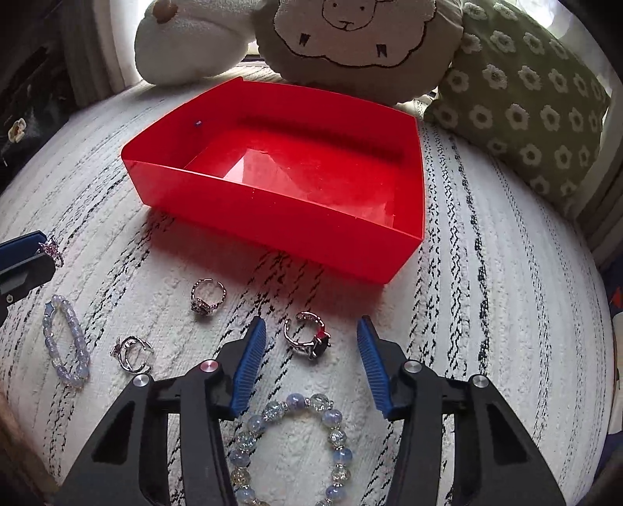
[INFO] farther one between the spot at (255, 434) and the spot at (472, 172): The spot at (472, 172).
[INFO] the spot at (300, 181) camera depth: 19.2 centimeters.
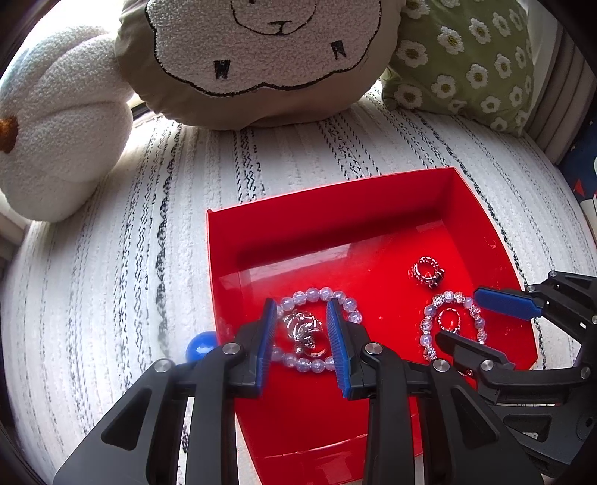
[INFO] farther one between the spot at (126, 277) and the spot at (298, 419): The spot at (126, 277).
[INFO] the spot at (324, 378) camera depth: 13.9 centimeters.
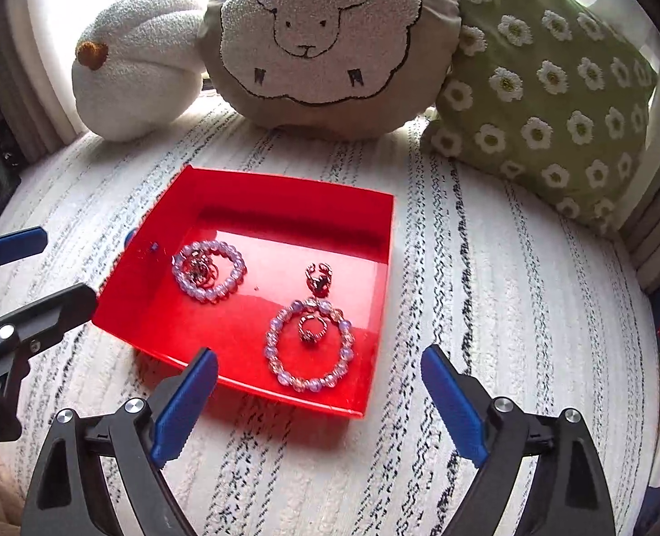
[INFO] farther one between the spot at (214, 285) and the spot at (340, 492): The spot at (214, 285).
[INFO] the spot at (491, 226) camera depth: 28.8 centimeters.
